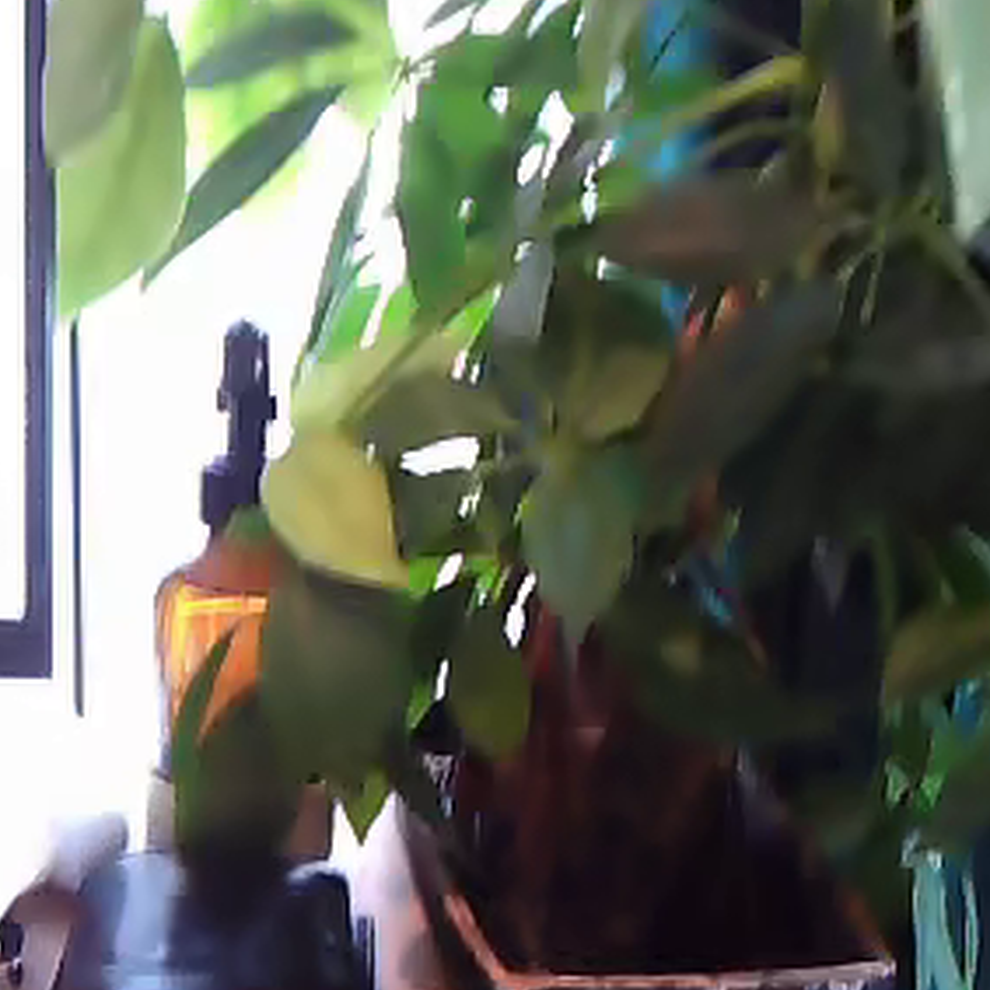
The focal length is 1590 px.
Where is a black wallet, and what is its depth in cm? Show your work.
Pixel: (218, 981)
Endpoints: (57, 977), (372, 977)
Apparent span = 372 - 57 = 315 px
Real span ≈ 8.7 cm
Depth = focal length × real span / apparent span = 1590 × 8.7 / 315 = 43.9 cm
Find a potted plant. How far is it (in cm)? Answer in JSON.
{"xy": [816, 334], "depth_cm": 37.0}
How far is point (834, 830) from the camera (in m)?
0.529
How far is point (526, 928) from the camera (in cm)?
49.3
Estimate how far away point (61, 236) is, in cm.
40.9
